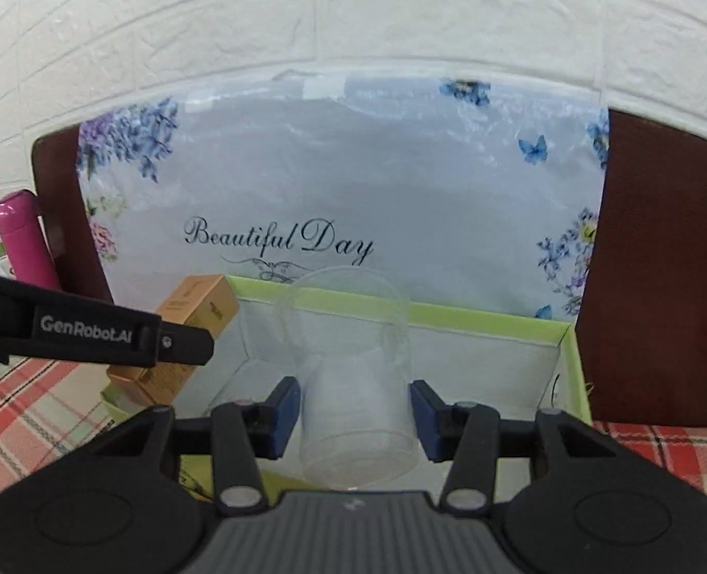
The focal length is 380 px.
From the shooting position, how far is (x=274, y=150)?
26.0cm

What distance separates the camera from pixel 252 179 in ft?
0.904

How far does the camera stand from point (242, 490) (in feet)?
0.190

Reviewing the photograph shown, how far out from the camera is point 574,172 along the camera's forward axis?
7.99 inches

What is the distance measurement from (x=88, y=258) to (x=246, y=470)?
1.508ft

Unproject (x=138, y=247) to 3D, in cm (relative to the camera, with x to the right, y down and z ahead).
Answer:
(-21.9, -4.1, 34.7)

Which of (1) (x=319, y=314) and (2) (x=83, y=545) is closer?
(2) (x=83, y=545)

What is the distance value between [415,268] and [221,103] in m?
0.191

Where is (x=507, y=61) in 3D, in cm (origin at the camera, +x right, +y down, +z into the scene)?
(10.1, -14.8, 20.5)

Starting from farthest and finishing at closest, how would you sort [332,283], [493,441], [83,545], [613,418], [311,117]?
1. [613,418]
2. [311,117]
3. [332,283]
4. [493,441]
5. [83,545]

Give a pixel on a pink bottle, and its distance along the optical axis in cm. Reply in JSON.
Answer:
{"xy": [24, 238], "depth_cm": 35.7}

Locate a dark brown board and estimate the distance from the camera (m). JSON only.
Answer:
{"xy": [673, 269], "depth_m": 0.201}

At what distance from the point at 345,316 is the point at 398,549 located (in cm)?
11.2

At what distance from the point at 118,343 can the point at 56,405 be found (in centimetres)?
32.0

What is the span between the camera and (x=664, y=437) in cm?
23.0

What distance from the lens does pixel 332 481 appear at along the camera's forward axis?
115 millimetres

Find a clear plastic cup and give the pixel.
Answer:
[355,372]

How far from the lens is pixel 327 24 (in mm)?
228

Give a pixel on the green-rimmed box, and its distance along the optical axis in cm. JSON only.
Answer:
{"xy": [481, 321], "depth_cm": 25.9}

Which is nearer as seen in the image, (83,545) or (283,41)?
(83,545)

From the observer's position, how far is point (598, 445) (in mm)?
67
